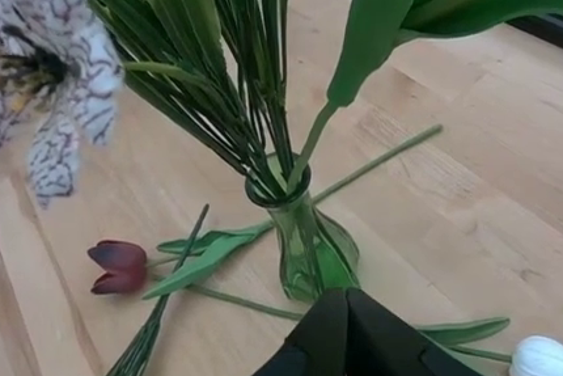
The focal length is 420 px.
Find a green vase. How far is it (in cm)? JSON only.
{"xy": [318, 246], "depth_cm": 27.3}
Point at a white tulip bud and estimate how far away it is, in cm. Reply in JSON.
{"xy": [550, 371], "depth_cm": 23.8}
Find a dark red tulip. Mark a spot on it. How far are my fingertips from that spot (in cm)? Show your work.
Where the fingertips would meet: at (348, 303), depth ≈ 10.9 cm
Dark red tulip: at (119, 256), depth ≈ 34.9 cm
Forward = object depth - fingertip depth = 34.9 - 10.9 = 24.0 cm
Right of the fingertips ≈ -16.6 cm
Down from the fingertips ≈ 0.2 cm
Total distance = √(forward² + right² + down²) = √(24.0² + (-16.6)² + 0.2²) = 29.2 cm
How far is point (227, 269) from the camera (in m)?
0.353
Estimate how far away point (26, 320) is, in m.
0.374
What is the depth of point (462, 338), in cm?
28.0
